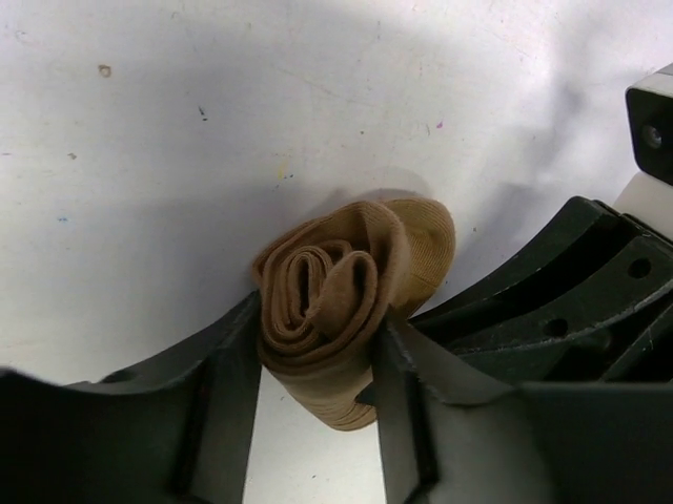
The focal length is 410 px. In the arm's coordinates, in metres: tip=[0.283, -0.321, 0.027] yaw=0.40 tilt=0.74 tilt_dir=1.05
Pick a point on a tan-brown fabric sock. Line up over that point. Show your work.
Tan-brown fabric sock: at (330, 277)
Where the gripper would land: (294, 283)
Gap right in the image ~ -0.008 m (measured parallel to the ground, though from here the point appears right of the landing spot)
Gap up in the image ~ 0.021 m
Image right, in the arm's axes = (cos(yaw), sin(yaw)) = (cos(0.40), sin(0.40)) = (0.921, 0.389)
Image up, in the arm's axes = (-sin(yaw), cos(yaw)) = (-0.389, 0.921)
Move = gap right * image right + gap up * image up = -0.008 * (0.921, 0.389) + 0.021 * (-0.389, 0.921) = (-0.016, 0.016) m
Goal = tip + move = (0.283, -0.321) + (-0.016, 0.016) = (0.267, -0.305) m
Length of the move = sqrt((-0.016)**2 + 0.016**2) = 0.023 m
Lined up before the move (within 0.02 m)? 0.023 >= 0.02, so no
